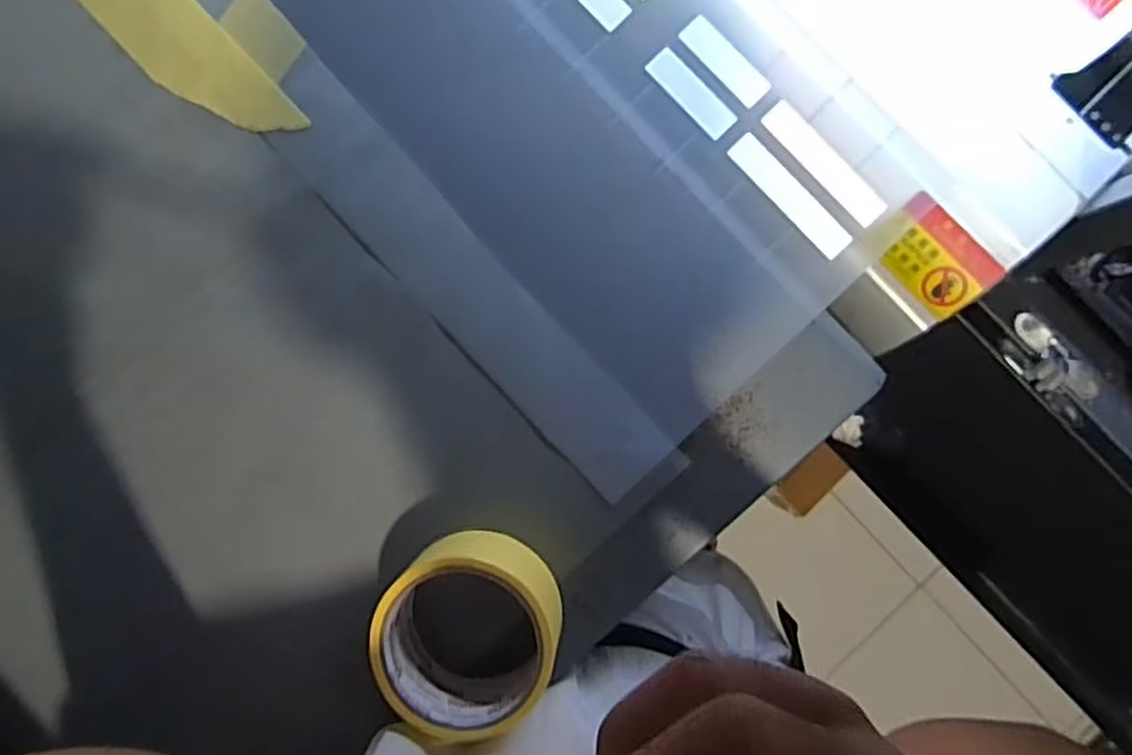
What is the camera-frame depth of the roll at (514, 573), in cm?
37.2
